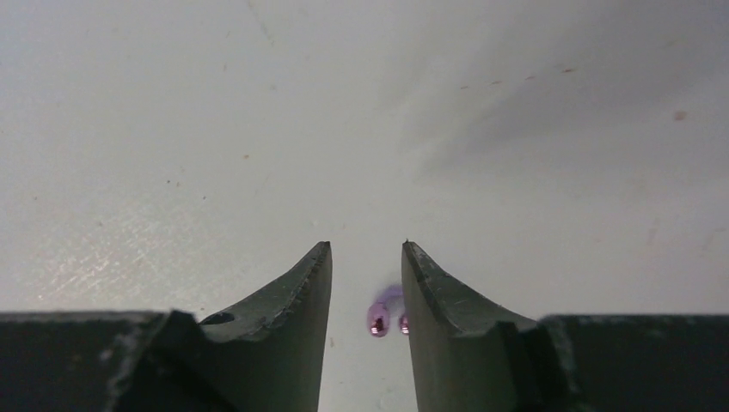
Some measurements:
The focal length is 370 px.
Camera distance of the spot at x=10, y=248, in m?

0.212 meters, roughly.

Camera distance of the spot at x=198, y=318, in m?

0.220 meters, roughly.

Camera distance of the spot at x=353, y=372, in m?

0.226 meters, roughly.

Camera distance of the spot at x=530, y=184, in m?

0.183 meters, roughly.

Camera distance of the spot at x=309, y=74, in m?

0.172 meters, roughly.

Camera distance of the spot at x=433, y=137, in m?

0.178 meters, roughly.

